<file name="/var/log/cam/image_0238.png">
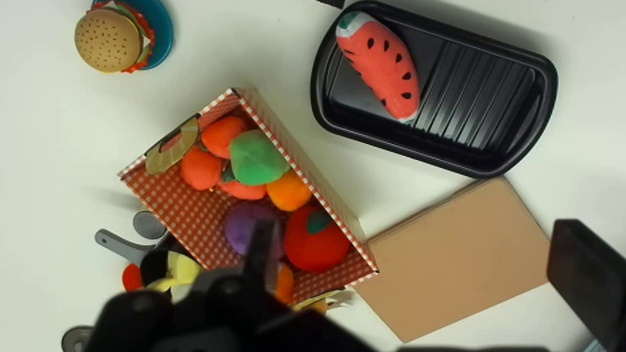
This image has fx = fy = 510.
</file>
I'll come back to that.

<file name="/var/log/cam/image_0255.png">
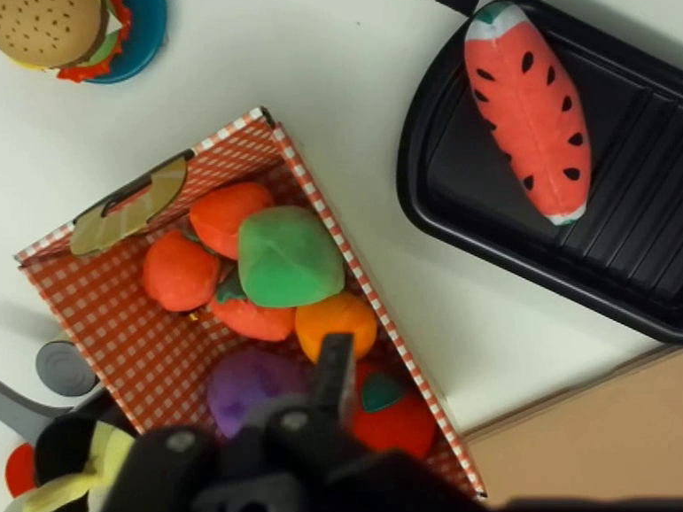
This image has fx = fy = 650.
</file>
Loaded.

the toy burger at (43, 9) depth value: 382 mm
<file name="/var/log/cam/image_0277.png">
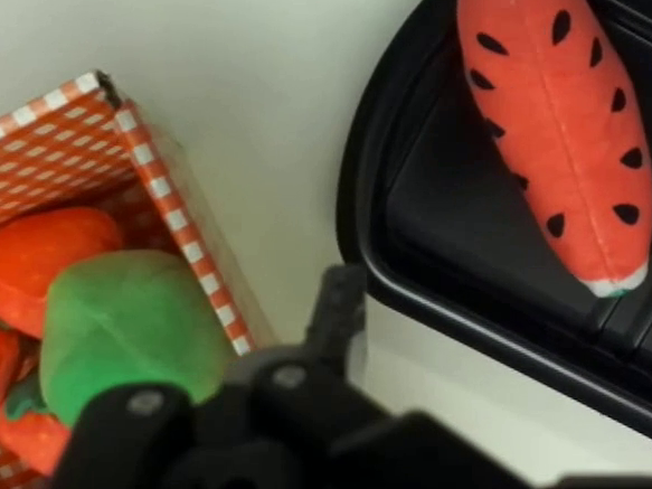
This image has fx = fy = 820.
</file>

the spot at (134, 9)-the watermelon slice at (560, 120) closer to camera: the watermelon slice at (560, 120)
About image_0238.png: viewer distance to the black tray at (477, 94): 558 mm
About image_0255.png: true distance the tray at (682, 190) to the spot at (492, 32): 176 mm
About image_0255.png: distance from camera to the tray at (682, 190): 403 mm
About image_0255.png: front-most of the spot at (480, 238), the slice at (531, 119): the slice at (531, 119)
